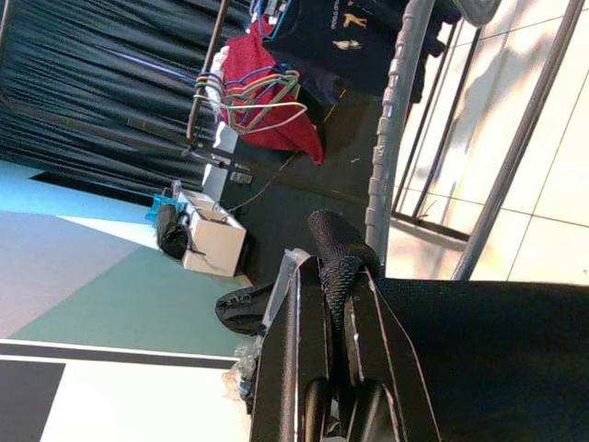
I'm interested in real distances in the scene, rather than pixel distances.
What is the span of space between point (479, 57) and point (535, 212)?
450 millimetres

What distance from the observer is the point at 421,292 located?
0.116 metres

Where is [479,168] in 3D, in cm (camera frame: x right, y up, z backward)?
(46.7, 12.5, -95.6)

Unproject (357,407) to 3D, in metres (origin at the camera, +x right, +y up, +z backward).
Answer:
(0.011, -0.034, -0.068)

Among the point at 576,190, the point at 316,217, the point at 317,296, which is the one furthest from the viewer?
the point at 576,190

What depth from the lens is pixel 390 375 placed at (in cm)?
6.7

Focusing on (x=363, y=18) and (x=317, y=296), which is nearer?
(x=317, y=296)

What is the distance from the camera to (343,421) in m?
0.071

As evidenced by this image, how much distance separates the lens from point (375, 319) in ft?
0.252

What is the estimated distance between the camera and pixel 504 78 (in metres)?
0.939

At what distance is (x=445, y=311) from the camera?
11.7 cm

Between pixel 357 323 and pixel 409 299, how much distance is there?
44mm

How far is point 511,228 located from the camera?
889 mm

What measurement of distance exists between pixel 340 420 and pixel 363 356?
0.013 metres

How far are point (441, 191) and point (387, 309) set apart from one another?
3.398 ft

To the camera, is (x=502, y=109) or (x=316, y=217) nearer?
(x=316, y=217)

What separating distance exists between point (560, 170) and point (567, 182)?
0.035 metres

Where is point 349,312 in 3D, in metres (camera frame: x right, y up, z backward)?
(0.011, -0.020, -0.079)

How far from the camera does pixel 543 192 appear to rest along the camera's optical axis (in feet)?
2.777

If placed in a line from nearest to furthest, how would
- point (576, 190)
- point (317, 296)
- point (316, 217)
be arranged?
1. point (317, 296)
2. point (316, 217)
3. point (576, 190)

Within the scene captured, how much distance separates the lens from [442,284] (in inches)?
4.76

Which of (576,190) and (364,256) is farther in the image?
(576,190)
